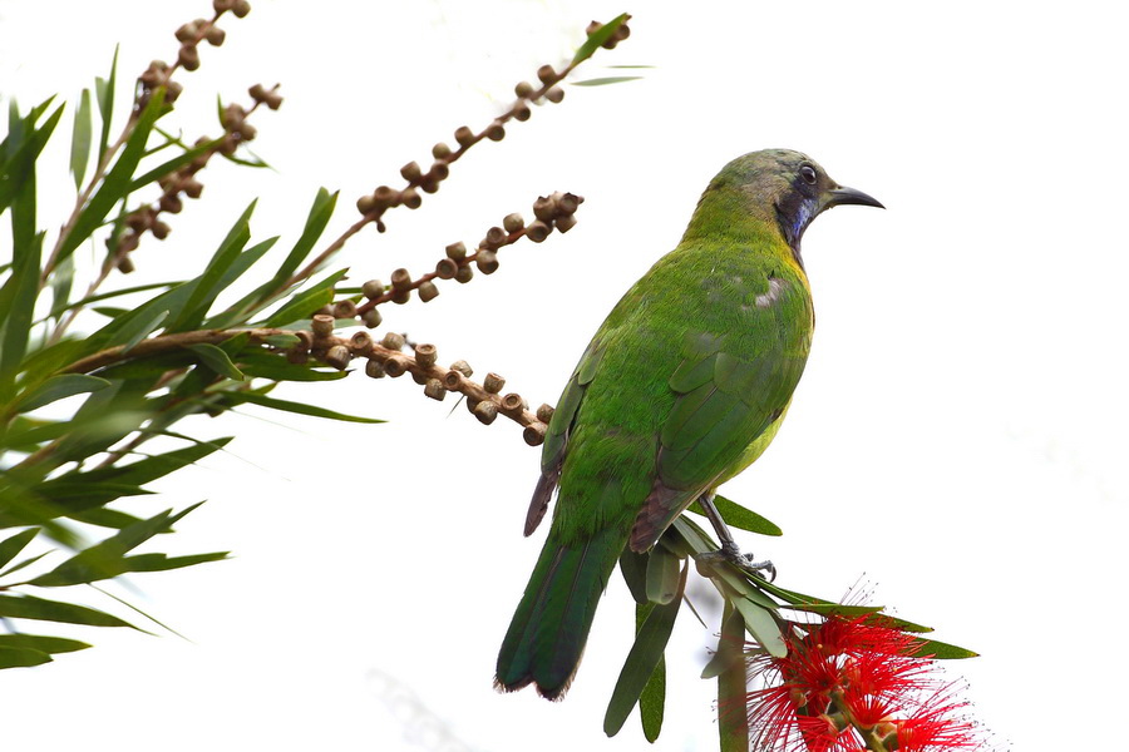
### Tell me the distance from the viewpoint to the green bird. No need to be exact. Spell it out.
Fifty-one centimetres.

### Tell me how far it is between the spot at pixel (557,470) and the green bird @ (671,397). No need to be exact. Spell it out.
Four centimetres.

### Camera-to-spot at pixel (557,470) range? No need to be exact. Spell it out.
Fifty centimetres.

### So how far away from us is the spot at pixel (1,172) in this picture? No need to be exact. Spell it out.
Thirty-nine centimetres.

### please estimate depth for the spot at pixel (669,400)
No need to be exact. Spell it out.
Fifty-one centimetres.

### Distance of the spot at pixel (750,359) from the lens? No need to be exact. Spell it out.
Fifty-three centimetres.

### distance from the spot at pixel (1,172) to the spot at pixel (669,400)? No need to be exact. Spell it out.
Twenty-one centimetres.

